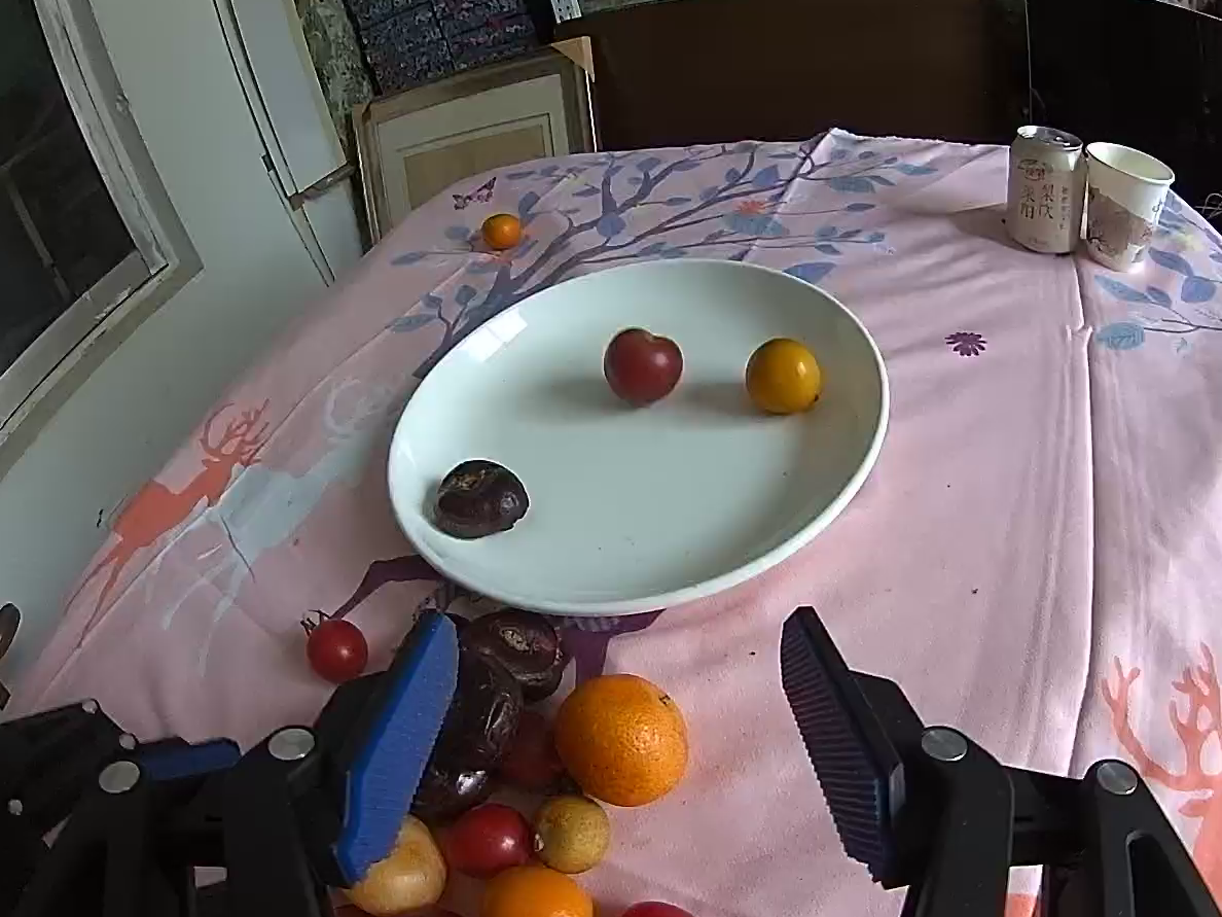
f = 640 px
> To line the paper cup up horizontally with the dark red apple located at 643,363 in the image, which way should it not slide, right or left?
right
> Which direction would be a mistaken instruction for sliding from the small orange located at 534,911 over to the paper cup in this image, left or right?
left
> Applying a synthetic depth-of-field filter focused right near the lens, which would lose less detail, the dark red apple or the smaller orange located at 500,228?
the dark red apple
> If you moved straight from the lens to each object at the same pace, which trip, to the small orange located at 534,911 or the smaller orange located at 500,228, would be slower?
the smaller orange
> Suppose a sound pulse were emitted from the camera. Which would it hit later, the dark red apple or the small orange located at 534,911?
the dark red apple
> Would a line sliding down from the top of the photo reach the smaller orange located at 500,228 before the small orange located at 534,911?
yes
